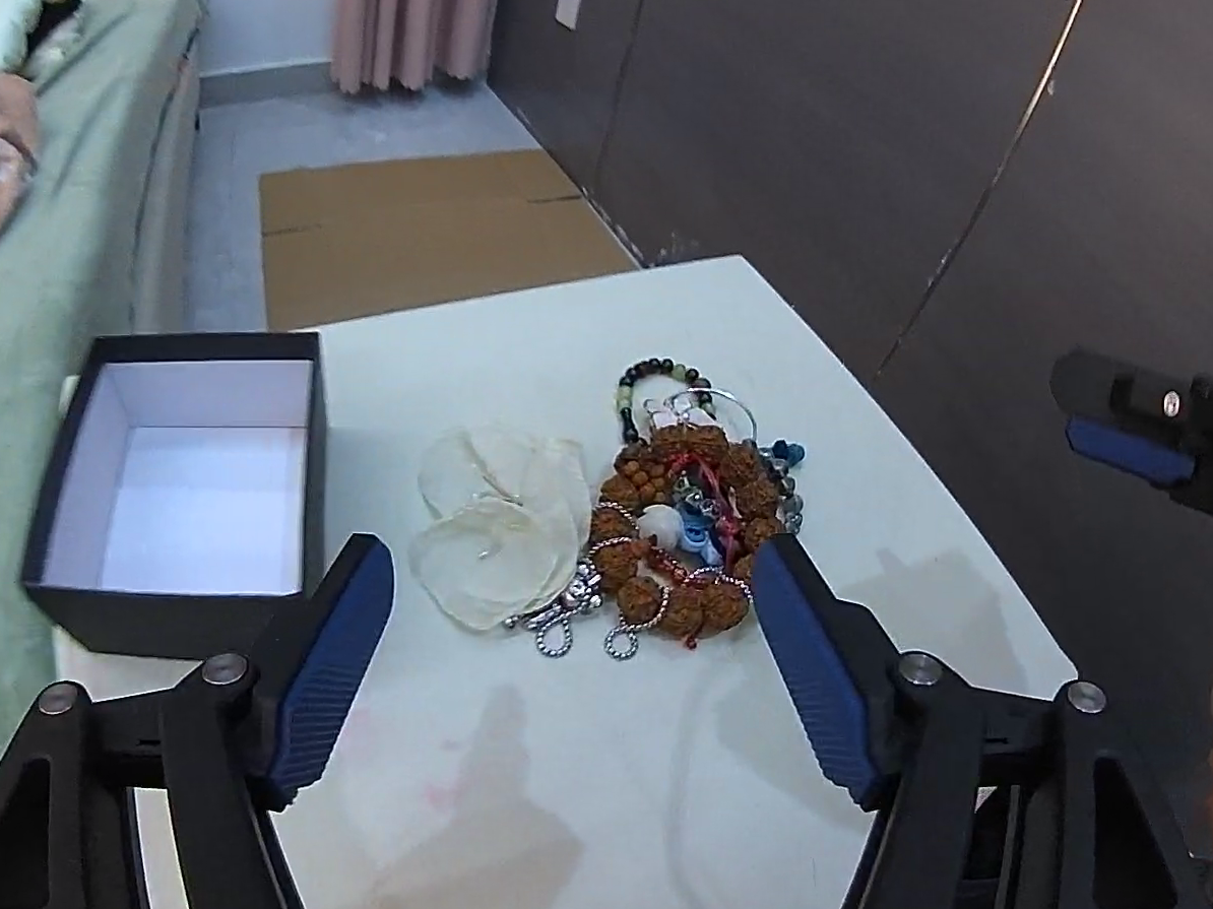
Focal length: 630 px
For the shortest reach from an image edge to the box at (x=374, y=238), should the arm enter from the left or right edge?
left
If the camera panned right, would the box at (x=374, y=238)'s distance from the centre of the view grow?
yes
